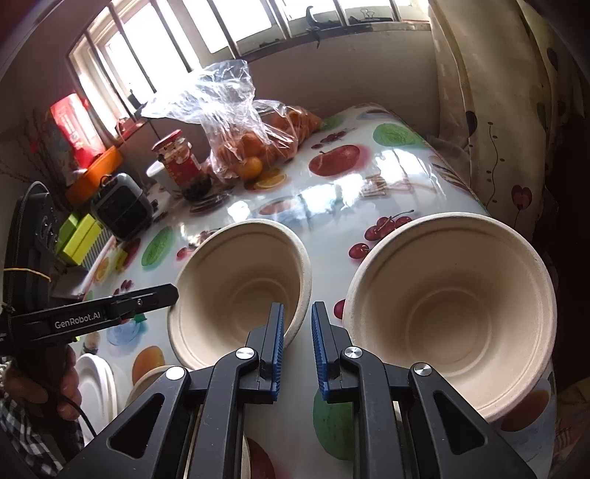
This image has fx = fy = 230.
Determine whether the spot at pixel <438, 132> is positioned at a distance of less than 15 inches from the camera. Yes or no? no
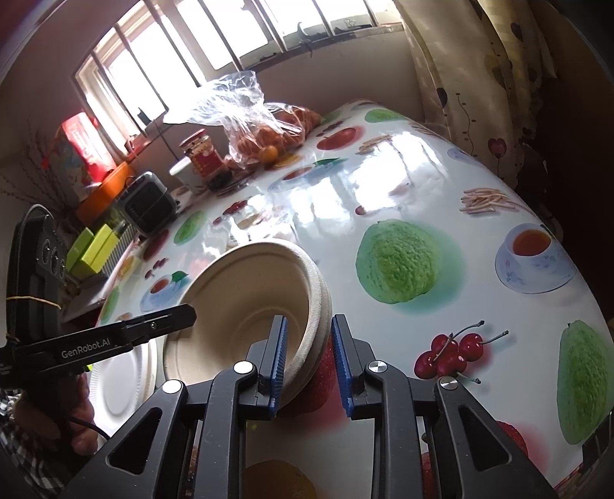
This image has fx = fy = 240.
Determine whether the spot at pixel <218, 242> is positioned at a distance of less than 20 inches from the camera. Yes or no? yes
